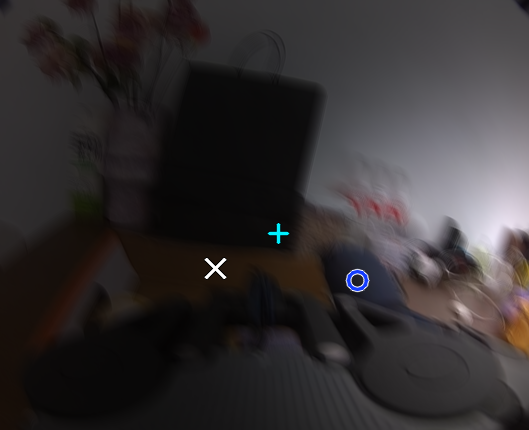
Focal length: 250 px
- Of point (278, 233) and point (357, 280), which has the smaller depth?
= point (357, 280)
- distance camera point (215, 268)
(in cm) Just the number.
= 31.2
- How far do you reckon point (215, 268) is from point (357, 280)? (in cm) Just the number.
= 19.6
